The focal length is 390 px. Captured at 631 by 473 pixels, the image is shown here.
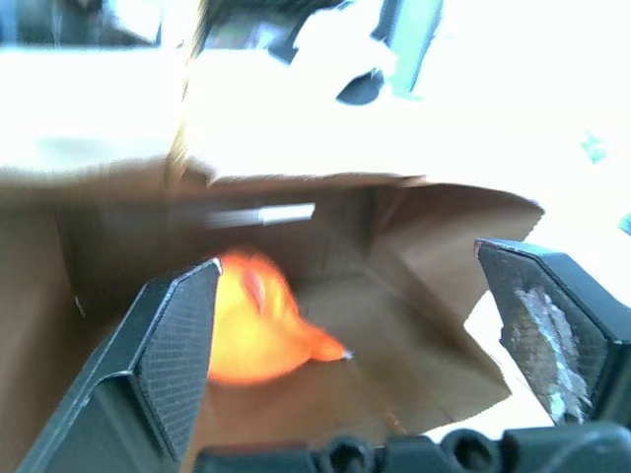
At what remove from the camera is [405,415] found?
217 mm

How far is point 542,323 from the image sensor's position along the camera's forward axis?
0.248 ft

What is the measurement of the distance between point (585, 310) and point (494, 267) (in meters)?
0.032

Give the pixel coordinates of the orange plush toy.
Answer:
(257, 315)

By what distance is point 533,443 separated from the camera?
0.171 feet

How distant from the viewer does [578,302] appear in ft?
0.216

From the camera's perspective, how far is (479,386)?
23.6cm

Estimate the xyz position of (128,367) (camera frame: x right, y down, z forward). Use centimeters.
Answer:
(-2.8, 2.0, 6.1)

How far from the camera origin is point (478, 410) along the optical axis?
223 mm

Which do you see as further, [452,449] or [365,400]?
[365,400]

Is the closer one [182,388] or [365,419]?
[182,388]

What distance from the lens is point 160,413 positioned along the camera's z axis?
0.220 ft

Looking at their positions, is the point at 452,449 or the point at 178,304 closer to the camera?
the point at 452,449

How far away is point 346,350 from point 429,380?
5.3cm

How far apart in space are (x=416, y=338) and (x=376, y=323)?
28 mm

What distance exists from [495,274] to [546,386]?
28 mm

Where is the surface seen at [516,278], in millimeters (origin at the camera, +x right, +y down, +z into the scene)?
(45, 9, 85)

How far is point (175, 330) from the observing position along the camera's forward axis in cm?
7.5
